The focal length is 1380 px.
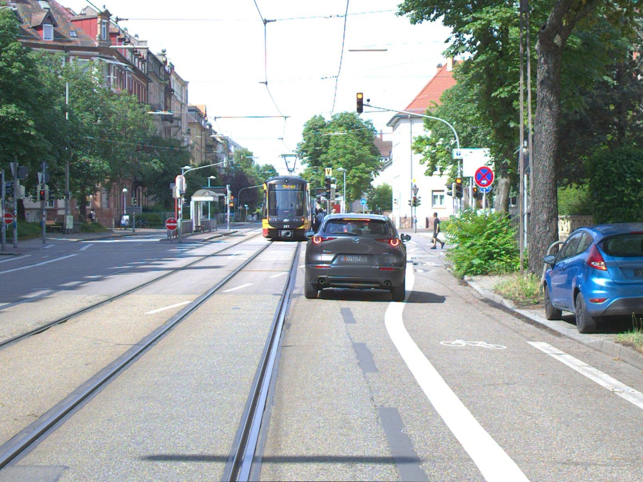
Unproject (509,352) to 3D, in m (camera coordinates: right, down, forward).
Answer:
(2.19, 1.28, 16.06)

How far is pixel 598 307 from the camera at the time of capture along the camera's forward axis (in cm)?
1840

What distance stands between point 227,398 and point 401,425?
6.27 feet

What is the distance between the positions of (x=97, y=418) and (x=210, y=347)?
535cm

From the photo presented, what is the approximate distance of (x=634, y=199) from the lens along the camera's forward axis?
36935 millimetres

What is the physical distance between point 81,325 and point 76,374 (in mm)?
5734

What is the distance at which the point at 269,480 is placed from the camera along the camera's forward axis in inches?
308

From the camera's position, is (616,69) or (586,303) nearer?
(586,303)

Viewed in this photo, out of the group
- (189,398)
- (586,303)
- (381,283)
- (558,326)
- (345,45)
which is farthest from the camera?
(345,45)

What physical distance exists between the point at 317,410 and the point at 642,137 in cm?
3175

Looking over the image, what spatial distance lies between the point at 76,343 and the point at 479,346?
15.7 ft

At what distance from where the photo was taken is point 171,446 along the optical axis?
8.93 metres

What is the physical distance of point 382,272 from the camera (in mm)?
23472

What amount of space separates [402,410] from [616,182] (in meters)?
27.4

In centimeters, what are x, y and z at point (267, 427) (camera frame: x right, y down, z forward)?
(-39, 134, 992)

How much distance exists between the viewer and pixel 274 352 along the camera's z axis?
15.1 metres

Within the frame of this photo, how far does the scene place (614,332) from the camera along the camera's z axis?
1906cm

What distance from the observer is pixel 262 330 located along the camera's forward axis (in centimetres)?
1777

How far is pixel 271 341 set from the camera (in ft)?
53.3

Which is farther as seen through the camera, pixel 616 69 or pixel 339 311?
pixel 616 69

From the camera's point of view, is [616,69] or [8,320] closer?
[8,320]

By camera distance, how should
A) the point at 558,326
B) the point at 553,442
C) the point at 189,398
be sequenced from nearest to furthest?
1. the point at 553,442
2. the point at 189,398
3. the point at 558,326

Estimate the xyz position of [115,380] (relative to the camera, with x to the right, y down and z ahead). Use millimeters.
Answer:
(-1854, 1245, 12381)
